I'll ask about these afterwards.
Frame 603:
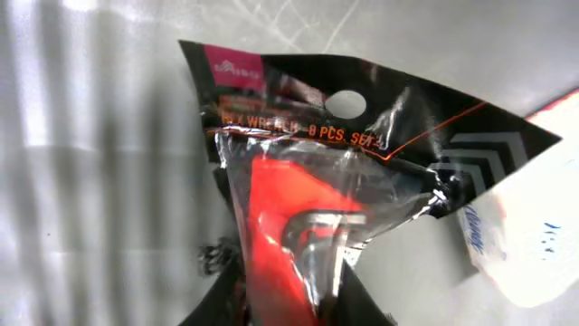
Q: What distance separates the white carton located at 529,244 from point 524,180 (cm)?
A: 2.2 cm
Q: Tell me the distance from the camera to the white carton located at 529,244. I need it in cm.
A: 9.2 cm
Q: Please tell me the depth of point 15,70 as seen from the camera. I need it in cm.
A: 7.8 cm
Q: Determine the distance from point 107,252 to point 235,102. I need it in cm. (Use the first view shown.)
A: 6.6 cm
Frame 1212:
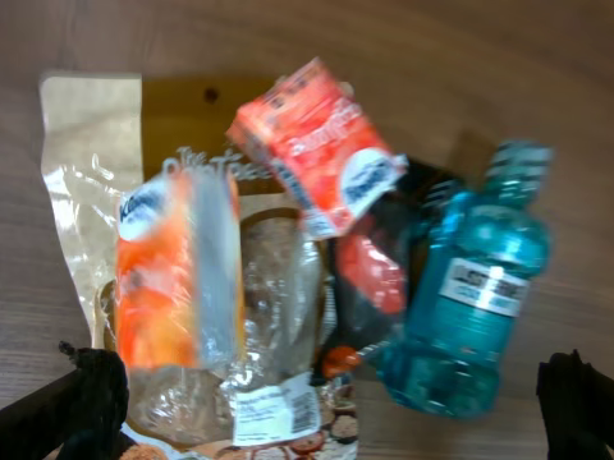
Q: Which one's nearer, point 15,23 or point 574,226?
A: point 15,23
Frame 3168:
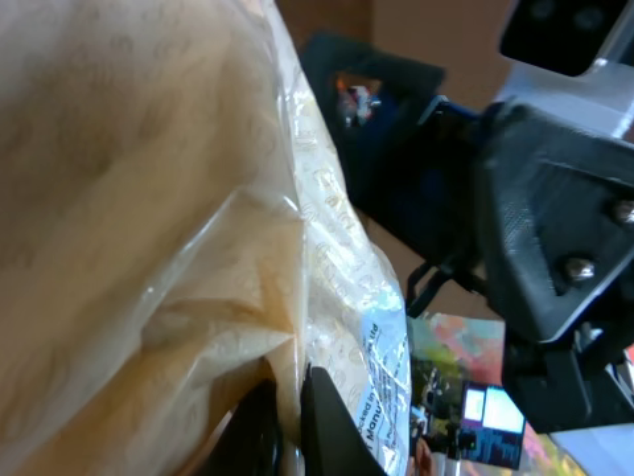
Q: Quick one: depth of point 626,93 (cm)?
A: 15.3 cm
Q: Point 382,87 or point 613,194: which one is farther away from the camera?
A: point 382,87
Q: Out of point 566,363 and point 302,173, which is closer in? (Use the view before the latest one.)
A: point 566,363
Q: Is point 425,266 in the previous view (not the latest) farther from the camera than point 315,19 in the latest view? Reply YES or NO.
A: NO
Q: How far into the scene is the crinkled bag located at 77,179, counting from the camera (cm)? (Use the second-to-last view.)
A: 20.6 cm
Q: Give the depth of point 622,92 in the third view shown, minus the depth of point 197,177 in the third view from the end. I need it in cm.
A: 5.8 cm
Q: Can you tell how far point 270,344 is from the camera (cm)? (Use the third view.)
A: 8.3 cm
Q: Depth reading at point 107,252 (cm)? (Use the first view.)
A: 9.7 cm
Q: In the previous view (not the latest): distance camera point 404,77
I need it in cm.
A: 24.8 cm
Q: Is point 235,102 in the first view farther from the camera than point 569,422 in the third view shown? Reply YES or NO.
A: NO
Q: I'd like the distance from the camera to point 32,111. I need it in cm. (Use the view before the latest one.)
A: 21.2 cm
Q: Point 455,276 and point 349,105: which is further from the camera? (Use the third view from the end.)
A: point 455,276
